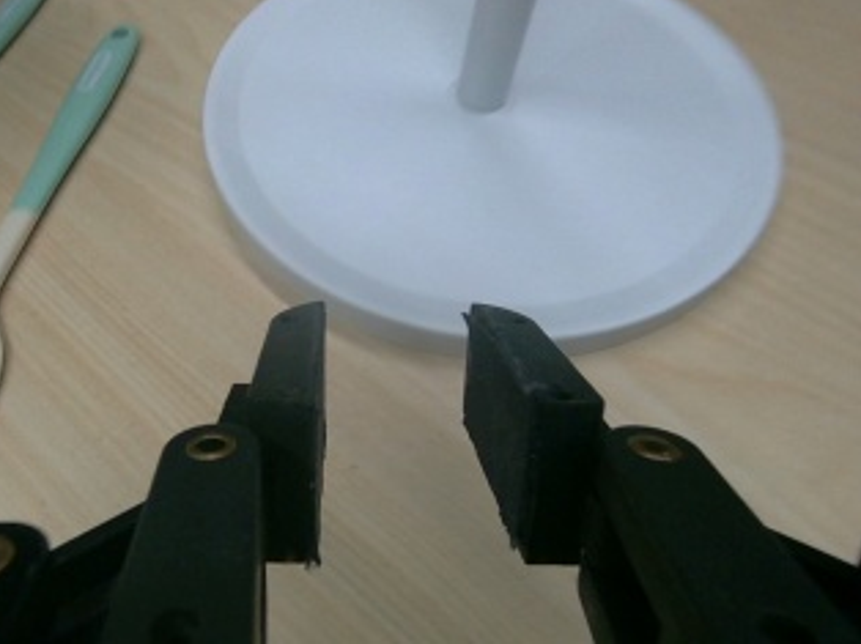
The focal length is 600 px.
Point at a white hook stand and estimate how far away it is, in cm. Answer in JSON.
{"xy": [525, 165], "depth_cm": 20.6}
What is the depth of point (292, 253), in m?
0.19
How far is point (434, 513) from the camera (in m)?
0.16
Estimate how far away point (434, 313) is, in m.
0.18
